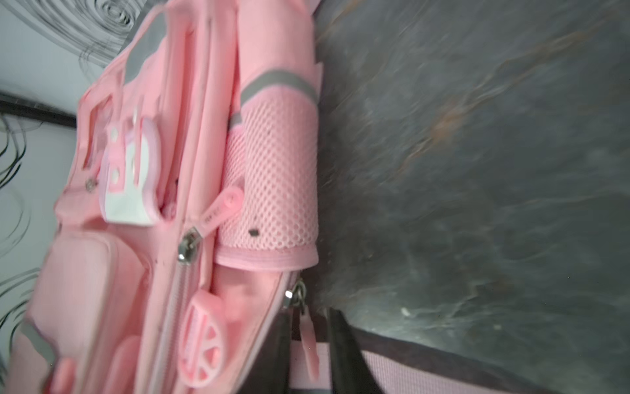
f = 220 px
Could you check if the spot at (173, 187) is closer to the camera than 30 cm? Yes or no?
Yes
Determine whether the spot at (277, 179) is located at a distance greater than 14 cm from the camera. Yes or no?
No
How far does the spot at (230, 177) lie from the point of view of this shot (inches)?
4.9 in
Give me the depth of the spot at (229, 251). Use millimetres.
110 mm
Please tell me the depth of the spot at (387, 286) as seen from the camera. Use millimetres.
121 mm
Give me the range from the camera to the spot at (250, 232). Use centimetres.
10.2 cm
